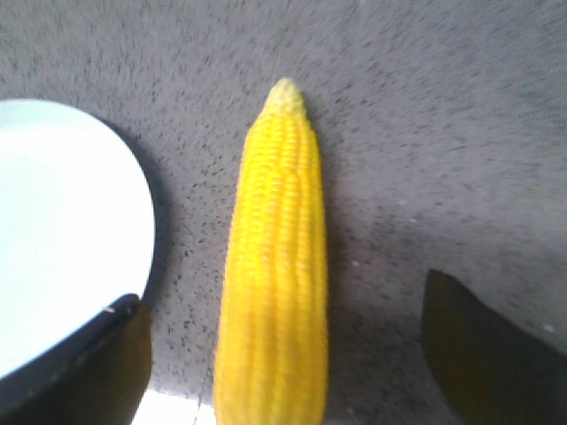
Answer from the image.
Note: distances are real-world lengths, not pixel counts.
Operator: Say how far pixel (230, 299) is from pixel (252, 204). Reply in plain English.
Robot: The Euclidean distance from pixel (230, 299) to pixel (252, 204) measures 0.045 metres.
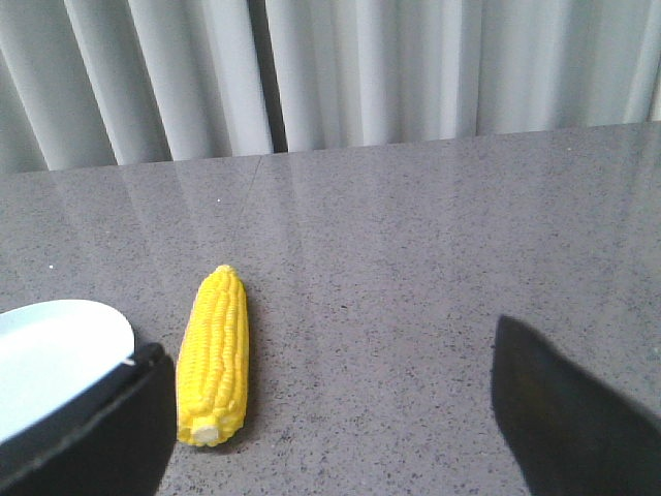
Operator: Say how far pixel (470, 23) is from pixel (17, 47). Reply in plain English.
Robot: The Euclidean distance from pixel (470, 23) to pixel (17, 47) measures 0.605 metres.
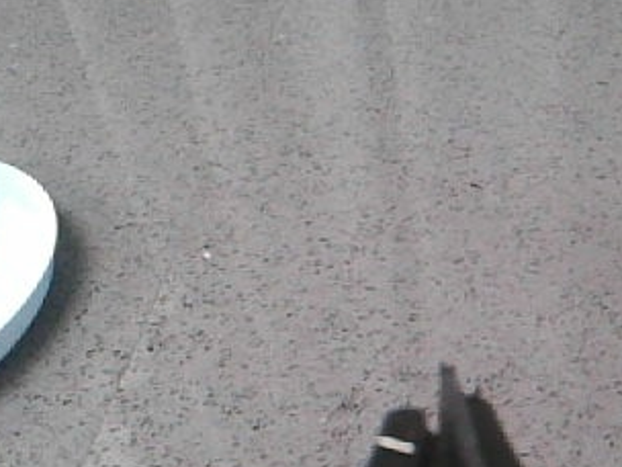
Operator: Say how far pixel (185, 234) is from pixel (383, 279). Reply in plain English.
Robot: The Euclidean distance from pixel (185, 234) to pixel (383, 279) measures 0.095 metres.
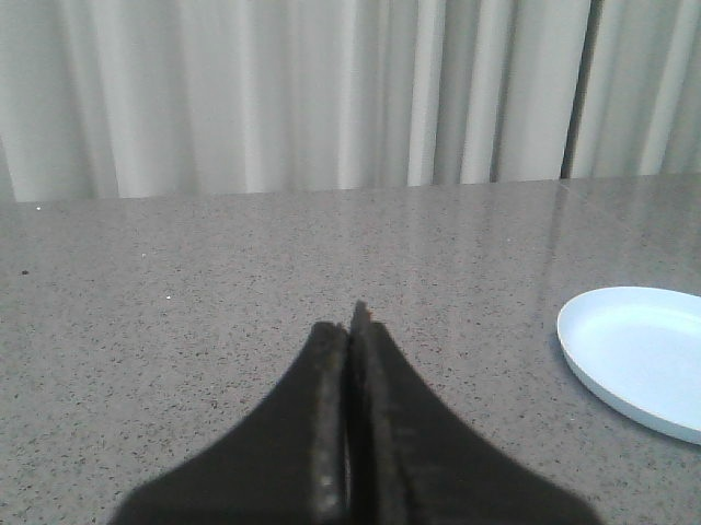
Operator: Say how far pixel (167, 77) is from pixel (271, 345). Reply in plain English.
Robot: The Euclidean distance from pixel (167, 77) to pixel (271, 345) measures 0.437 metres.
